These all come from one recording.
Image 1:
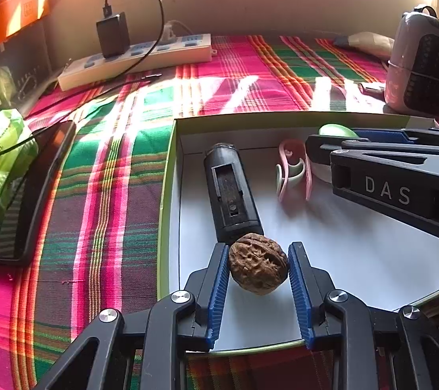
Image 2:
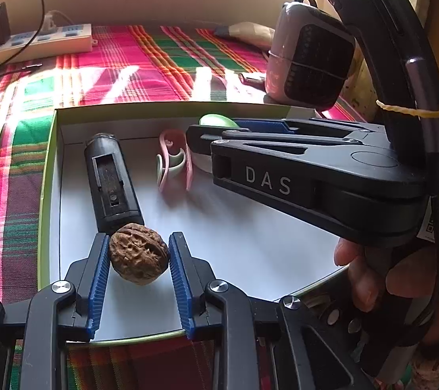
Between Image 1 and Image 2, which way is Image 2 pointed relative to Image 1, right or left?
Right
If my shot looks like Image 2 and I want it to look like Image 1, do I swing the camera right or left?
Left
